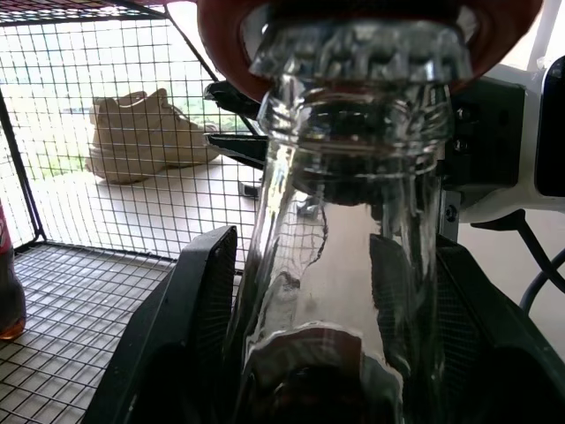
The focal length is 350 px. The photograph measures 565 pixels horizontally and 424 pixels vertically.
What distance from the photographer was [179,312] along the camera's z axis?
0.064m

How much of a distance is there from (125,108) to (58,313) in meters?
0.316

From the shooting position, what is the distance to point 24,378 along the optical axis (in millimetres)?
202

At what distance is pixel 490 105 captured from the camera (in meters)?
0.123

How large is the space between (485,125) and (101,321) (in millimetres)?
261

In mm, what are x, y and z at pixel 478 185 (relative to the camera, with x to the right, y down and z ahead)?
(73, -11, 130)

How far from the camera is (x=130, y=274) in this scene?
0.303 m

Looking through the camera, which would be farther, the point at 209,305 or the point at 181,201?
the point at 181,201

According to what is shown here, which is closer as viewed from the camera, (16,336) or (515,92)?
(515,92)

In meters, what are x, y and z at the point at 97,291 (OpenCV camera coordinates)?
(-0.150, 0.063, 0.280)

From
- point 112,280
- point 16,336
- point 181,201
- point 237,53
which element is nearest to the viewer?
point 237,53

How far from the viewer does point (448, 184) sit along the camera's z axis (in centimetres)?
12.8

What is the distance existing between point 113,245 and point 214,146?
0.844ft

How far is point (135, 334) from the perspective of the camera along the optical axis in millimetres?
62

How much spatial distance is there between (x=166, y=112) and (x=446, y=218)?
49.3 cm

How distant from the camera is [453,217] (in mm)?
140

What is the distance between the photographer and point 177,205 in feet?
1.422

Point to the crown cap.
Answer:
[362,49]
